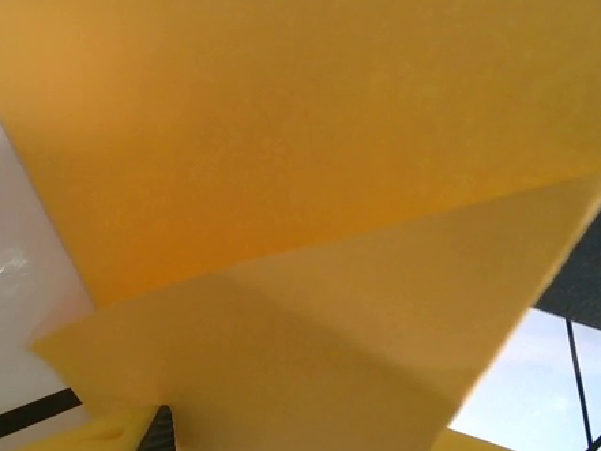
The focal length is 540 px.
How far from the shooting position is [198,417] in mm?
84

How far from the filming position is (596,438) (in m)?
0.225

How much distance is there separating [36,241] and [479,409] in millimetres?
145

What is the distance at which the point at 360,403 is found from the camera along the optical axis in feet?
0.207

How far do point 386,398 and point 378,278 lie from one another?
1.5cm

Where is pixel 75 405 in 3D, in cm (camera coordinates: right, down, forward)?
(-4.3, 3.4, 9.8)

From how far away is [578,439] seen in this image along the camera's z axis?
0.708ft

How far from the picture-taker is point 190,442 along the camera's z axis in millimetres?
89

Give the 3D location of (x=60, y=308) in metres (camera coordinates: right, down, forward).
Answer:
(-0.045, 0.016, 0.097)

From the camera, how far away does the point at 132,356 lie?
84 mm

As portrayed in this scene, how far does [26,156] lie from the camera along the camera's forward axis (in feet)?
0.306

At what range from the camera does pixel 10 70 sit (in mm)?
86

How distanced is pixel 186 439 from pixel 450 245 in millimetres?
61

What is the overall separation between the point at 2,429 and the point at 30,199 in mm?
41

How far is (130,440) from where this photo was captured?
75 millimetres

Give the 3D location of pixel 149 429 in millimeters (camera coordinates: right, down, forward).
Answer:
(-23, 31, 78)

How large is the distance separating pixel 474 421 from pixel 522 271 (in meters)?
0.144
